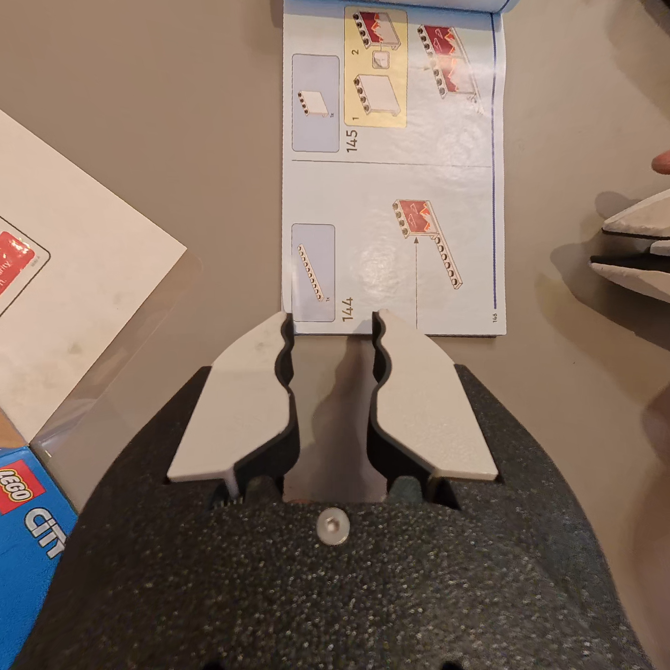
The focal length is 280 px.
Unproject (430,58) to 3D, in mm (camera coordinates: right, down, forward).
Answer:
(55, -158, 161)

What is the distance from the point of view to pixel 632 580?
0.17m

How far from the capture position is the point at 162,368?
0.15 metres

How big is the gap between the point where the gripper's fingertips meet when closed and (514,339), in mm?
110

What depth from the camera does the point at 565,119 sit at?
17.1 cm

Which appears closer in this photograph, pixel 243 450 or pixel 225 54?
pixel 243 450

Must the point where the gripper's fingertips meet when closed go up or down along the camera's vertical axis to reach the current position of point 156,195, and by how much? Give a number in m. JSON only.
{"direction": "up", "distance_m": 0.067}

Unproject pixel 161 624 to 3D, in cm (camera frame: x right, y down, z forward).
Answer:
(-2.4, 4.1, 3.9)

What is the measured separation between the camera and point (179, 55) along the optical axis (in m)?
0.16

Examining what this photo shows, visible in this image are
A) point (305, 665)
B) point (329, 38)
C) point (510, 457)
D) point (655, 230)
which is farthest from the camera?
point (329, 38)

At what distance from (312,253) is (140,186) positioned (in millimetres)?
101

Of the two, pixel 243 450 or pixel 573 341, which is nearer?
pixel 243 450

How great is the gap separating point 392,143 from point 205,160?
106mm

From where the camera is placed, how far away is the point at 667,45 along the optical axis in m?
0.18

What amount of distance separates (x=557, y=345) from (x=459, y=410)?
0.446ft

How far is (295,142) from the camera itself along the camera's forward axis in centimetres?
15.7

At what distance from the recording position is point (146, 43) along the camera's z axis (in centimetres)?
15.6

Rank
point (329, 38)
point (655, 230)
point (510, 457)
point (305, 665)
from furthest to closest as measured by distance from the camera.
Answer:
point (329, 38), point (655, 230), point (510, 457), point (305, 665)

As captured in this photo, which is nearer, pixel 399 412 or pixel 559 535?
pixel 559 535

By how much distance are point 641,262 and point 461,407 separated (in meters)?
0.15

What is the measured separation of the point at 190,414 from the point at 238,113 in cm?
16.9

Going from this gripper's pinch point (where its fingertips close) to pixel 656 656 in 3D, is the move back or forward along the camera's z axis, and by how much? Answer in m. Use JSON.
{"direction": "forward", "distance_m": 0.023}

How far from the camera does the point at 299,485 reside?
15.6 centimetres

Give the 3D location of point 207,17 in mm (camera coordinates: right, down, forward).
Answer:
(-72, -179, 158)

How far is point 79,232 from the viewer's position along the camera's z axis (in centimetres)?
15.1

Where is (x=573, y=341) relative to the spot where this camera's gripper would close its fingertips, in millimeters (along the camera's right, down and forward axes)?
(144, 14, 25)

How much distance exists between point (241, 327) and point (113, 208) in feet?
0.31
